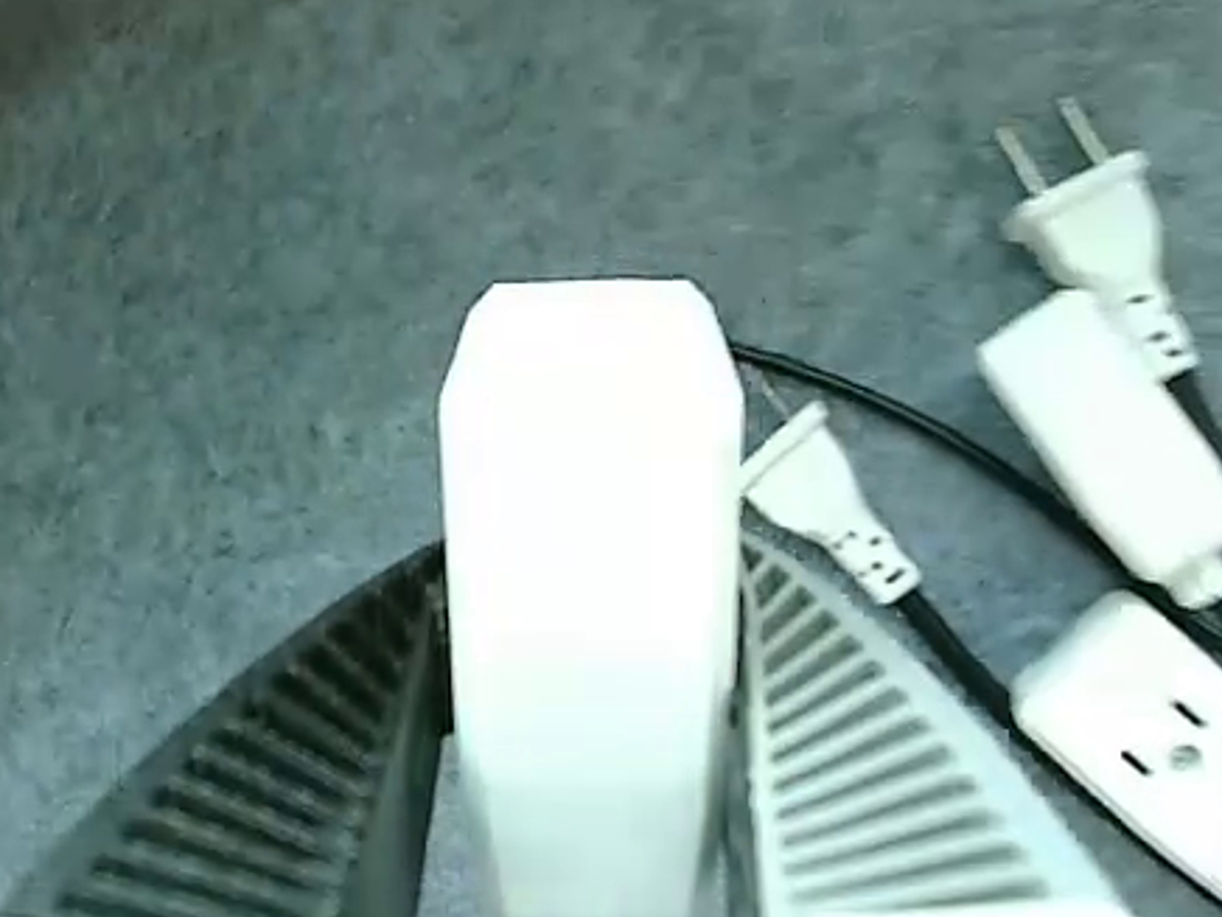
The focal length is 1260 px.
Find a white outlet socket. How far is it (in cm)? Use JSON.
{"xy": [587, 450], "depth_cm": 10.7}
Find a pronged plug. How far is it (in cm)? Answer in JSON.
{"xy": [1080, 206], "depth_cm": 21.7}
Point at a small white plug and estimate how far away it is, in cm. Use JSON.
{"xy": [825, 494], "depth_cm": 23.6}
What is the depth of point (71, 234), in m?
0.296
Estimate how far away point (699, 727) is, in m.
0.112
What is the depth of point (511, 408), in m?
0.106
